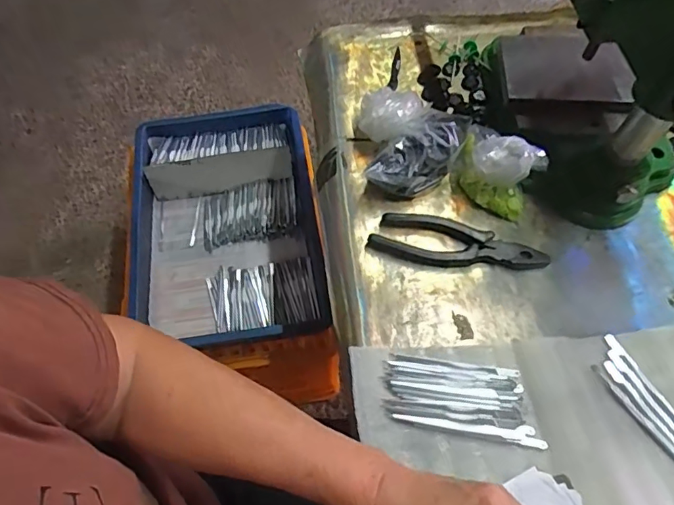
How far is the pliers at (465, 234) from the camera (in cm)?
49.4
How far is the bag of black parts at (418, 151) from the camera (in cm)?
52.6
